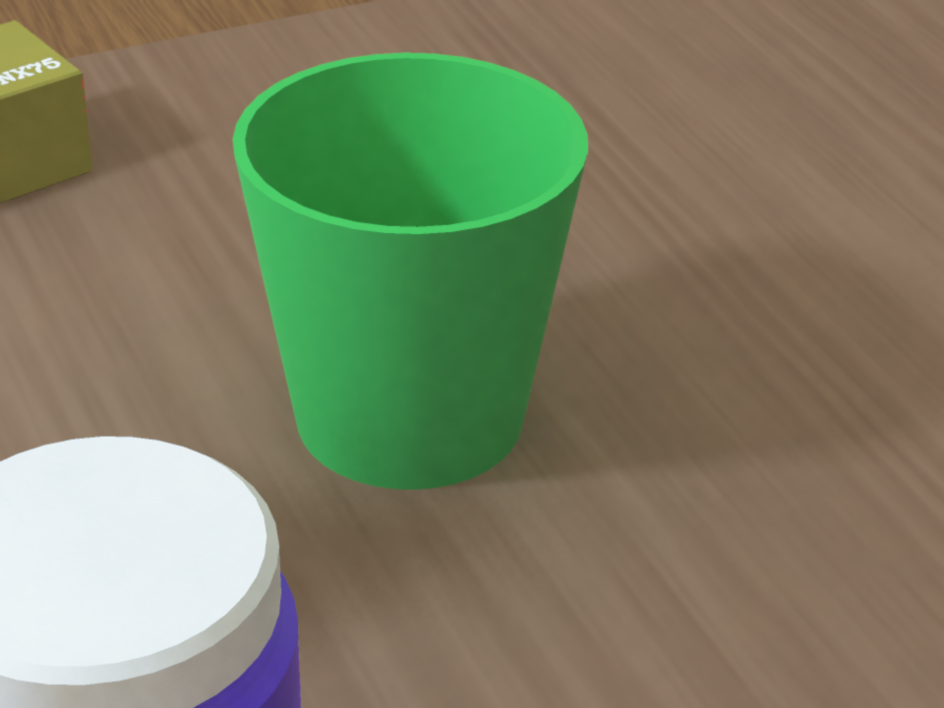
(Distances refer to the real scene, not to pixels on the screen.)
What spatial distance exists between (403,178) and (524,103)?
43 mm

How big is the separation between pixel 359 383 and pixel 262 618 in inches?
7.07

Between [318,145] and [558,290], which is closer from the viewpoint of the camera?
[318,145]

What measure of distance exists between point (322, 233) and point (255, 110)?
54 millimetres

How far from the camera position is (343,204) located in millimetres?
564

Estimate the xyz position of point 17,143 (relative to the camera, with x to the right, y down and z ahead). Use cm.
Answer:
(-14.0, -6.5, 64.5)

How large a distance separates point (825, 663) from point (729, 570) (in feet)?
0.124

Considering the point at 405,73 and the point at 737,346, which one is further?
the point at 737,346

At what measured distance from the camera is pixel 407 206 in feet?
1.872

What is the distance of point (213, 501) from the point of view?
0.359 meters

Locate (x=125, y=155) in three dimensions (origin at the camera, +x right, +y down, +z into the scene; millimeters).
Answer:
(-112, -64, 678)

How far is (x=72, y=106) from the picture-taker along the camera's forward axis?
65.1 cm

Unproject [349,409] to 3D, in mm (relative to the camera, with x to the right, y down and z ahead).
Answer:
(-31, 14, 529)

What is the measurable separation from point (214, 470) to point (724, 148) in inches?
14.14

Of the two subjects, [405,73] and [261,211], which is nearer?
[261,211]

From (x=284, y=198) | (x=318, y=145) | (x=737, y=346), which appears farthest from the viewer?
(x=737, y=346)

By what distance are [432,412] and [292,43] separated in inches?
10.06

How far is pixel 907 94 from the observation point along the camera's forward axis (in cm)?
72.1

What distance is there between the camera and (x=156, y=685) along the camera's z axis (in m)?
0.330

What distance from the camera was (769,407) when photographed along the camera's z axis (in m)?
0.577

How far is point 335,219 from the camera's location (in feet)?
1.597

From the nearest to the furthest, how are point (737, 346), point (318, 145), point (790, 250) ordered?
point (318, 145) → point (737, 346) → point (790, 250)

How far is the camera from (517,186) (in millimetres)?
554
